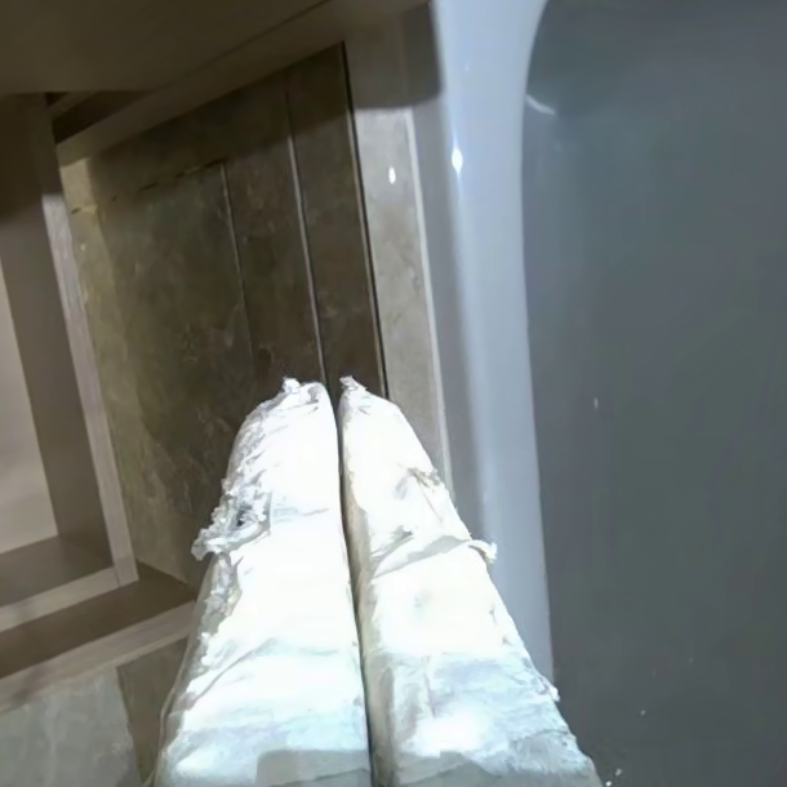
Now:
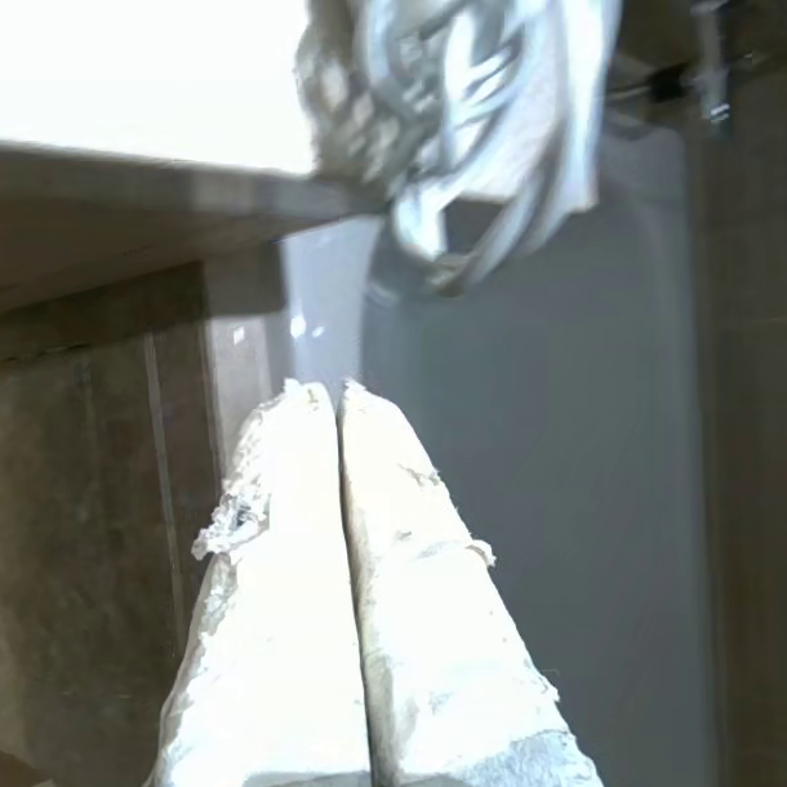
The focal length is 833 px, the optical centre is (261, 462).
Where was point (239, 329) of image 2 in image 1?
[386, 121]
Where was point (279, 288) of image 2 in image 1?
[432, 66]
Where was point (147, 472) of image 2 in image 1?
[293, 288]
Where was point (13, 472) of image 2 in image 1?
[157, 305]
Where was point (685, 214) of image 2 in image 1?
out of view
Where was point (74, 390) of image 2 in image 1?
[214, 210]
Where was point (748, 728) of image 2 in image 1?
out of view
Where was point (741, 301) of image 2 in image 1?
out of view
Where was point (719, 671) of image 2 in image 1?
out of view
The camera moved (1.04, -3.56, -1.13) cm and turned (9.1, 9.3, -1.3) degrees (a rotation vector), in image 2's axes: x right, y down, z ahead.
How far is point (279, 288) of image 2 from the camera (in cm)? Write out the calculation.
In image 1: (432, 66)
Lens distortion: small
Corrected for the turn = (432, 66) rotated by (-9.1, -9.3, 1.3) degrees = (295, 226)
Parallax in y = 226 - 288 = -62 px
Pixels from centre = 226 - 462 = -236 px
Depth = (focal length * move down - pixels from centre * move ahead) / parallax = (833 * (-3.56) - (-236) * (-1.13)) / (-62) = (-2965.48 - 266.68) / (-62) = -3232.16 / (-62) = 52.1 cm
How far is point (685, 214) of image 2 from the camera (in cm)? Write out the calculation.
In image 1: out of view, so can't triangulate
Estimated depth: about 102.1 cm
